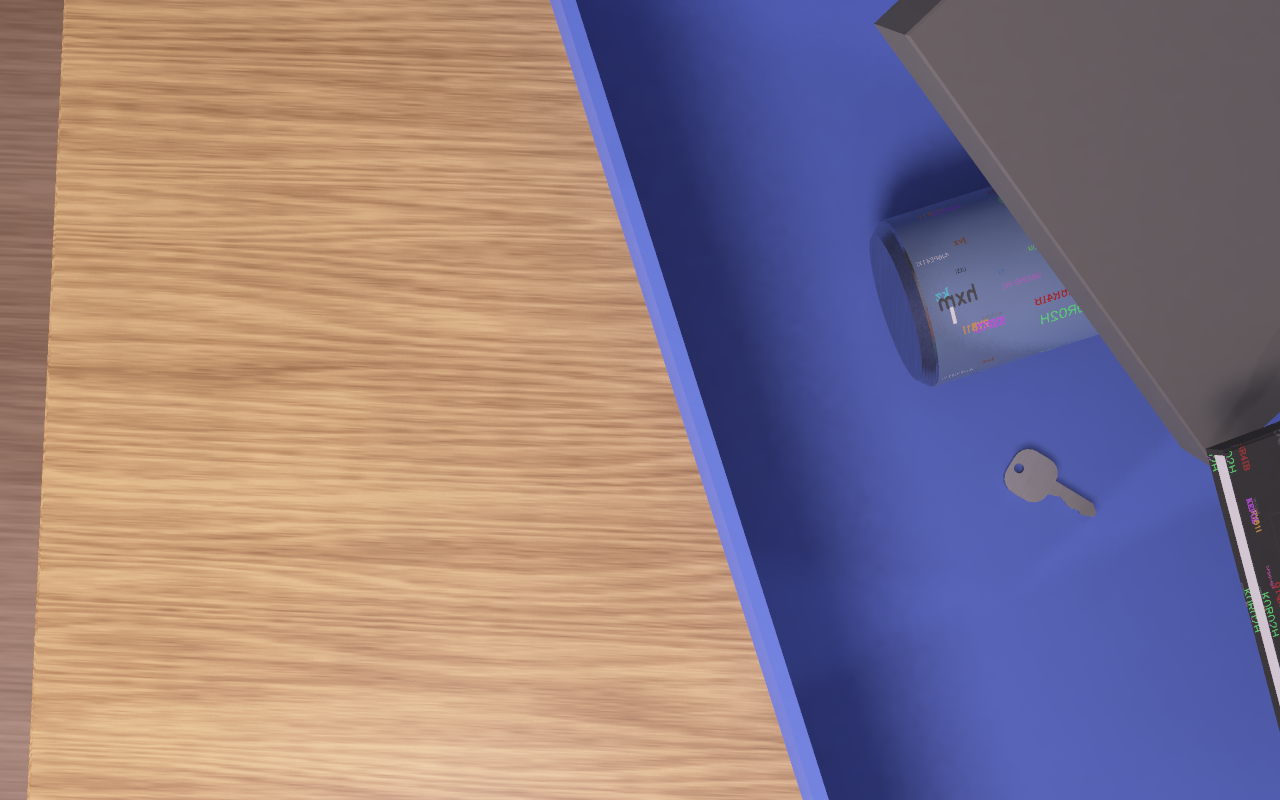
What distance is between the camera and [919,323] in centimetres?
56.0

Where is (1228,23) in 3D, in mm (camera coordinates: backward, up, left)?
(-498, 121, -189)

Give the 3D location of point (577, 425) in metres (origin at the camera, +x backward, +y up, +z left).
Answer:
(-0.625, -0.010, 0.025)

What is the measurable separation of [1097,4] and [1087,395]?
19.0 centimetres

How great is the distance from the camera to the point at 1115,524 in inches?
24.44

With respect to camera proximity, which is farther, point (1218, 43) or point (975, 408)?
point (975, 408)

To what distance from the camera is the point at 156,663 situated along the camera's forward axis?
623 millimetres

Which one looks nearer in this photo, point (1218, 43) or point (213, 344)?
point (1218, 43)

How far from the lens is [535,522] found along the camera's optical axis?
0.62 meters

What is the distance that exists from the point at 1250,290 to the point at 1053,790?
0.21 meters

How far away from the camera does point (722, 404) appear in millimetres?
622

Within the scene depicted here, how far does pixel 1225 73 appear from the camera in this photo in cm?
50.5

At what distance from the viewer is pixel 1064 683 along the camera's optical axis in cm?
62.0

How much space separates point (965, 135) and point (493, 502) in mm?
243

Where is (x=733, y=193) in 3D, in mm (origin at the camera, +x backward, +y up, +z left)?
(-623, 83, -38)

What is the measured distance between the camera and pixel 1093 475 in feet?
2.04

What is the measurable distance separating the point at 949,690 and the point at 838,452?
0.10m

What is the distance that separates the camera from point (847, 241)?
62.3 centimetres

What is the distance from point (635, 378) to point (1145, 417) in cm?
20.5

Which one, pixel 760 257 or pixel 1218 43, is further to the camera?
pixel 760 257

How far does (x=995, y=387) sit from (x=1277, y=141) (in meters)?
0.15
